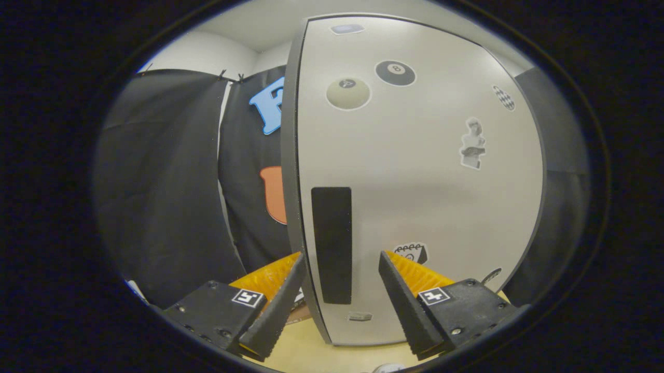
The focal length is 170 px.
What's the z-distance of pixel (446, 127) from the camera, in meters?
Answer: 0.142m
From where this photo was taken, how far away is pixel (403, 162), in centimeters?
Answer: 16.0cm
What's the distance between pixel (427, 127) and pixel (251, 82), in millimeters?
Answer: 1150mm
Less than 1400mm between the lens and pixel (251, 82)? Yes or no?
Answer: yes
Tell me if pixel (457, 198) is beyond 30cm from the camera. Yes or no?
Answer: no
